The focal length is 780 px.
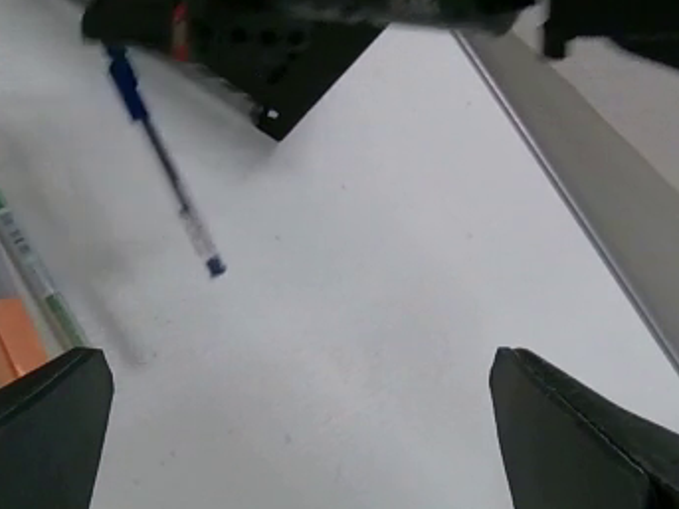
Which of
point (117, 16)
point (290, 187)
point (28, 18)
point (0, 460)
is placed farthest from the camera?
point (290, 187)

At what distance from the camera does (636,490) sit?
8.1 centimetres

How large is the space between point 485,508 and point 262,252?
20.3 centimetres

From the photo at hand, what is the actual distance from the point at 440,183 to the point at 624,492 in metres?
0.55

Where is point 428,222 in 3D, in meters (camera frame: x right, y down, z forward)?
(0.067, -0.024, 0.587)

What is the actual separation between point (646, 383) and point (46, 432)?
63.4 centimetres

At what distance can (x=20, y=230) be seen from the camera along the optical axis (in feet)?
1.19

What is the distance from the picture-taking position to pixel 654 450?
0.09 meters

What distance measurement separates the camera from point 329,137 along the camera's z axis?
0.56 m

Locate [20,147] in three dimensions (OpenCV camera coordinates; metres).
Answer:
(-0.163, -0.054, 0.394)

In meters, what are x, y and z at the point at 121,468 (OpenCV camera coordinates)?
(-0.096, 0.094, 0.336)

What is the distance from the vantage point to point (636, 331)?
27.66 inches

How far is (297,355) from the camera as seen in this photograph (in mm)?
434

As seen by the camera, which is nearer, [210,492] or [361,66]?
[210,492]

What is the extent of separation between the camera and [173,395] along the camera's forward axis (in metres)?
0.37

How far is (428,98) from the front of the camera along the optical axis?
689 millimetres

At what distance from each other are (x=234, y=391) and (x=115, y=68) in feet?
0.61

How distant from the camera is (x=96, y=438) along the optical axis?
13.9cm

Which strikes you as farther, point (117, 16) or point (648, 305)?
point (648, 305)

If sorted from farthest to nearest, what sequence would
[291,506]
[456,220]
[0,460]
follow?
[456,220]
[291,506]
[0,460]

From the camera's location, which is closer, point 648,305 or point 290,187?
point 290,187

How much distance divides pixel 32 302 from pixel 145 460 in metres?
0.09

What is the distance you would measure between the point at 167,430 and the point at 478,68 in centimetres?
55.0
